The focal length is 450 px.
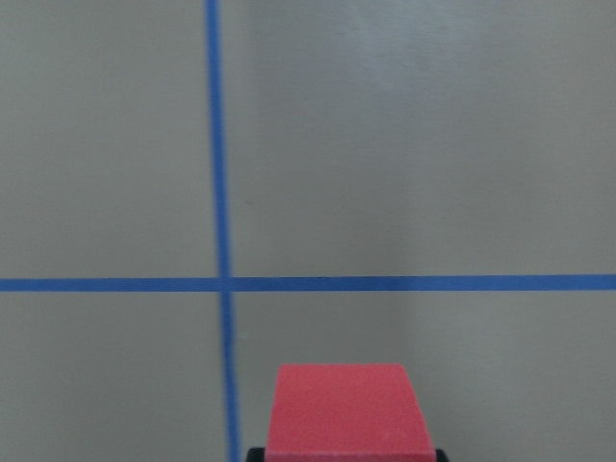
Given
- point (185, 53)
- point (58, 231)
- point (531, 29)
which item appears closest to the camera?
point (531, 29)

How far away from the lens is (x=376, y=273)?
30.1 centimetres

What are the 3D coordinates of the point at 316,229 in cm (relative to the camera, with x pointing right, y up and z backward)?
(0.7, 0.1, -30.7)

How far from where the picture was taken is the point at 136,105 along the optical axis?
325mm

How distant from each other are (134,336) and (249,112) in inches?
7.28

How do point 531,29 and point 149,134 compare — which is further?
point 149,134

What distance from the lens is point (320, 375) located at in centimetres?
15.6

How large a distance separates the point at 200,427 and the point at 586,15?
37.7 centimetres

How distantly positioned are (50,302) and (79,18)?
0.214m

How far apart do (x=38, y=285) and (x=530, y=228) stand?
14.00 inches

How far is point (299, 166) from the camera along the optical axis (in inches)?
12.11

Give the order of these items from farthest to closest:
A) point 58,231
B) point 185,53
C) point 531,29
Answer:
point 58,231
point 185,53
point 531,29

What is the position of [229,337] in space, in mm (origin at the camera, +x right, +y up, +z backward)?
(-55, -76, -319)

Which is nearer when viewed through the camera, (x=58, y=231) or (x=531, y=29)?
(x=531, y=29)

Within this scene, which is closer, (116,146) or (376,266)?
(376,266)

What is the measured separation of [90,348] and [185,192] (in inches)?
5.53

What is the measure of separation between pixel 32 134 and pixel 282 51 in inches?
7.93

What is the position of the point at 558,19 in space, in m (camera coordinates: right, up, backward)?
(0.158, 0.132, -0.278)

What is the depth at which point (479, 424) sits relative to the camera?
0.294m

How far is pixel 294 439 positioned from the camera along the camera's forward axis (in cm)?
12.9

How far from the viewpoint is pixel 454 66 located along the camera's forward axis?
28.9cm

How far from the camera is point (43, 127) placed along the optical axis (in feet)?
1.106

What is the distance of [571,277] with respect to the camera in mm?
281
